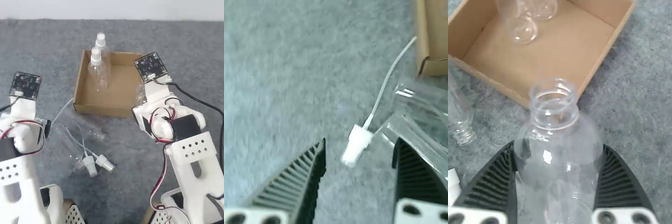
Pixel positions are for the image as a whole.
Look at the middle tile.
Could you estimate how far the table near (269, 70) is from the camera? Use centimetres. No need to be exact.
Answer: 27 cm
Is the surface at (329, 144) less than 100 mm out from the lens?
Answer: no
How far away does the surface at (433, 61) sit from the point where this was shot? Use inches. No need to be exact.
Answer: 7 in
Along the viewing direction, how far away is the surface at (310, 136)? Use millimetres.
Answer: 248 mm
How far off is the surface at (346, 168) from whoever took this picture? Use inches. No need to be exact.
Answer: 9 in
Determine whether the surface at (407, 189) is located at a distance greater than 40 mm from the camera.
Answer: yes
